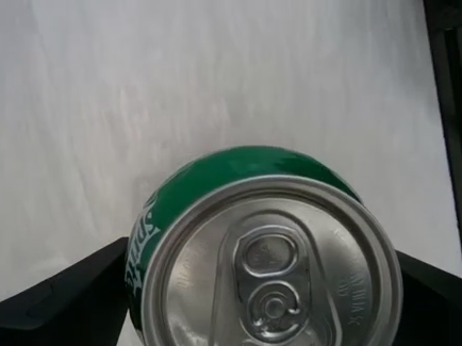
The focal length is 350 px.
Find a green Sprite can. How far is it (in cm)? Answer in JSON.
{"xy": [263, 278], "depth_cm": 6.9}
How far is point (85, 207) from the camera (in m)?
0.20
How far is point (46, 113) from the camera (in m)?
0.19
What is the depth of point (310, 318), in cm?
7.0
